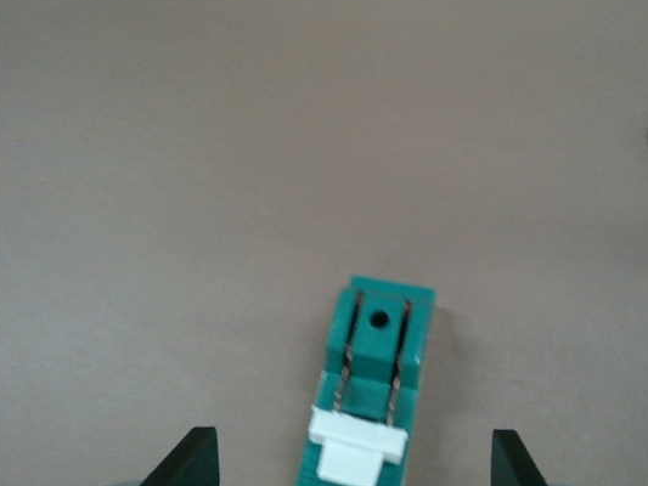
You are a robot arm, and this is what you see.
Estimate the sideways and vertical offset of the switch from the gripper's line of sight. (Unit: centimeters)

0.8 cm to the right and 3.0 cm up

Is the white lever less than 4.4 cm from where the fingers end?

Yes

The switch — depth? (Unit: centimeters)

19.9 cm

